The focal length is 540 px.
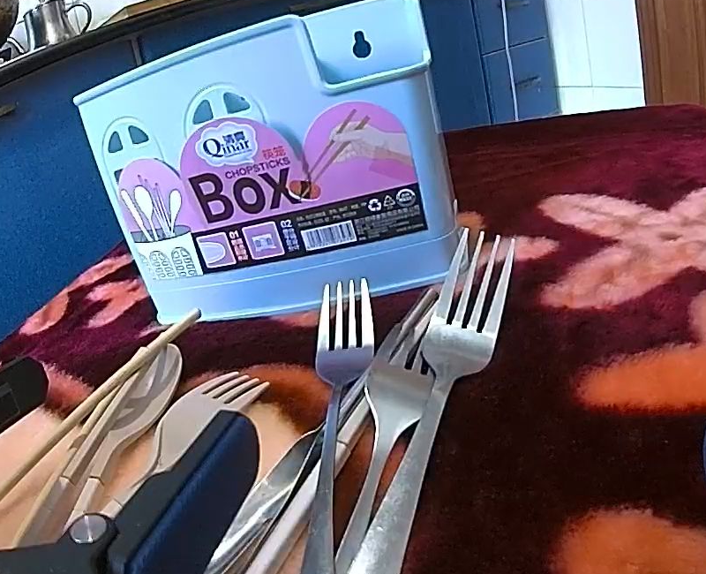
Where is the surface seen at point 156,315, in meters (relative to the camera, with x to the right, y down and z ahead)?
(-0.126, 0.019, 0.328)

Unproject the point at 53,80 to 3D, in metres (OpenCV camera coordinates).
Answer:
(-0.437, -0.271, 0.637)

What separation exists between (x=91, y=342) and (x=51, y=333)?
59 millimetres

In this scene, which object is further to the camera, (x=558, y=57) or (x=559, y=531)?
(x=558, y=57)

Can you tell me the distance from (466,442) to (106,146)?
0.770 feet

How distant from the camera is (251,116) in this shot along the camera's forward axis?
23.8 cm

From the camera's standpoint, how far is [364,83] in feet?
0.738

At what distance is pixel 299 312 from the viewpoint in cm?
27.6

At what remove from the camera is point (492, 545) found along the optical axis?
0.402ft

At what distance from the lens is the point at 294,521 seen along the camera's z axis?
0.145 m

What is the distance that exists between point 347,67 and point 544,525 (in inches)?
9.59

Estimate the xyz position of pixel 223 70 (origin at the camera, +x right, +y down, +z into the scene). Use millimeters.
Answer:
(-63, -96, 229)

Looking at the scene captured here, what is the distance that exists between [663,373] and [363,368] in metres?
0.107

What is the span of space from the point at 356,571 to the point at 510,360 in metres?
0.094

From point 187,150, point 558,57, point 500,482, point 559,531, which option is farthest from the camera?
point 558,57

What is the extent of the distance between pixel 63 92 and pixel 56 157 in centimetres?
9.0

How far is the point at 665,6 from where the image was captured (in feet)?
3.715

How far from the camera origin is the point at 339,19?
267mm

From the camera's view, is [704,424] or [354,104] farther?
[354,104]

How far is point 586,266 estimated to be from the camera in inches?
9.23

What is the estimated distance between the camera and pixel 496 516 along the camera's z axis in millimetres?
130

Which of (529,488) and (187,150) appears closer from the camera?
(529,488)

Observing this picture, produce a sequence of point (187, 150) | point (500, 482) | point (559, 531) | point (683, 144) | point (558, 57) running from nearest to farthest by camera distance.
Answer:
point (559, 531), point (500, 482), point (187, 150), point (683, 144), point (558, 57)
